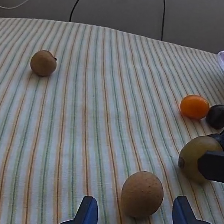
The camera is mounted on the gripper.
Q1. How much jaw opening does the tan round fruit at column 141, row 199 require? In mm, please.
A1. 25

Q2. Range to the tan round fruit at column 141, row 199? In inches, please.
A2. 4.9

